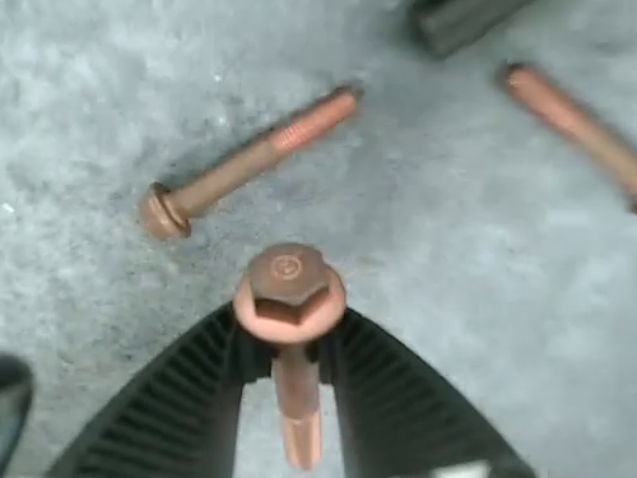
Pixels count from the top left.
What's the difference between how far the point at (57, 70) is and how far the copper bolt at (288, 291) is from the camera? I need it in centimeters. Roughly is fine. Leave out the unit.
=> 7
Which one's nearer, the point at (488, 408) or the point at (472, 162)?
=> point at (472, 162)
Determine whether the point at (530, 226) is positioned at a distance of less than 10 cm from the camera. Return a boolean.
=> False
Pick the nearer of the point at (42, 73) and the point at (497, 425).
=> point at (42, 73)
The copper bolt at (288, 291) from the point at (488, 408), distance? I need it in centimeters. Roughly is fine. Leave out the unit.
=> 16
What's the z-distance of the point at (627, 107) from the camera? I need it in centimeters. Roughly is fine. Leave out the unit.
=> 19
